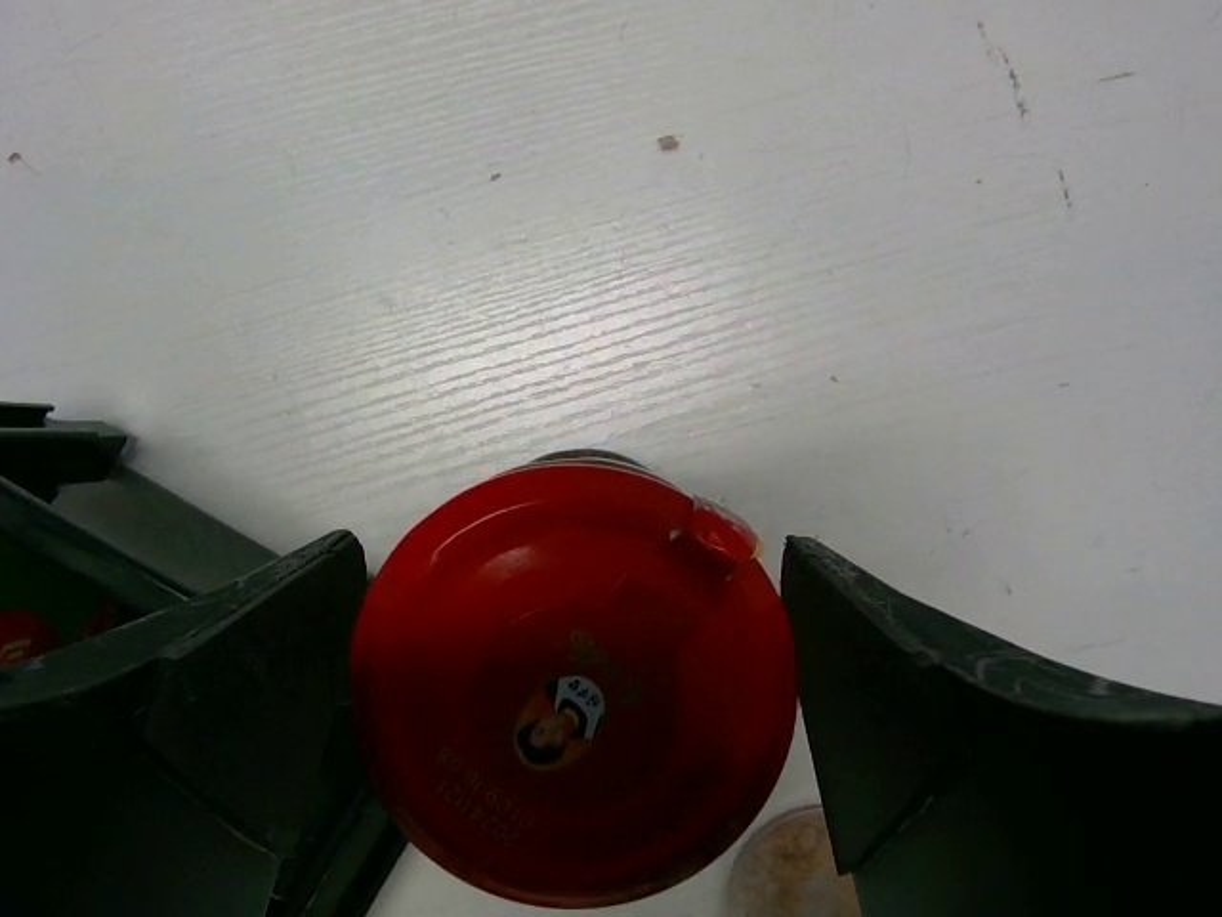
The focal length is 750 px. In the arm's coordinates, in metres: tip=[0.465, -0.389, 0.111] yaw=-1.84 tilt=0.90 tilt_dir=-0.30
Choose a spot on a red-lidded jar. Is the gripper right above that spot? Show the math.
Red-lidded jar: at (575, 690)
Going straight down, the gripper lands at: (569, 550)
Offset right in the image: about 0.001 m
Offset up in the image: about -0.015 m
Image right, in the arm's axes = (cos(yaw), sin(yaw)) = (cos(-1.84), sin(-1.84)) = (-0.266, -0.964)
Image up, in the arm's axes = (-sin(yaw), cos(yaw)) = (0.964, -0.266)
Move = offset right * image right + offset up * image up = 0.001 * (-0.266, -0.964) + (-0.015) * (0.964, -0.266) = (-0.015, 0.003) m
Target = tip + move = (0.465, -0.389) + (-0.015, 0.003) = (0.450, -0.386) m
Length of the move = sqrt((-0.015)^2 + 0.003^2) = 0.015 m
Lined up (within 0.02 m)? 0.015 < 0.02, so yes
